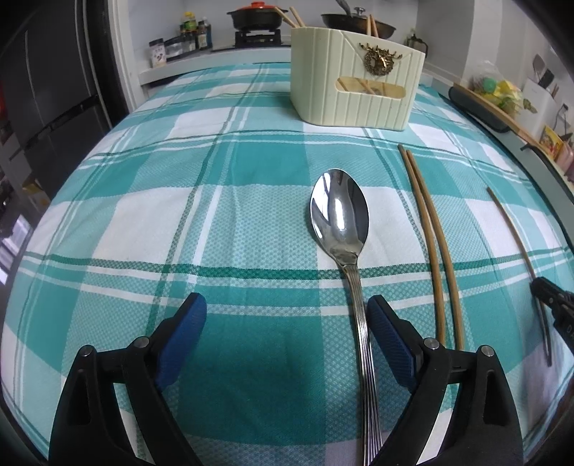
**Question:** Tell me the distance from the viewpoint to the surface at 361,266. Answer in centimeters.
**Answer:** 12.9 cm

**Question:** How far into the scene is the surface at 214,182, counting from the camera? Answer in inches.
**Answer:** 6.9 in

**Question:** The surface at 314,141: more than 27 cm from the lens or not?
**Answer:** no

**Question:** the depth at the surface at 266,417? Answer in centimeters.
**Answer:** 7.8 cm

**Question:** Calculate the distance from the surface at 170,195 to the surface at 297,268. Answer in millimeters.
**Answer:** 123 mm

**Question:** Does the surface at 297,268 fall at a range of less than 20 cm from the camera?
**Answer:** yes

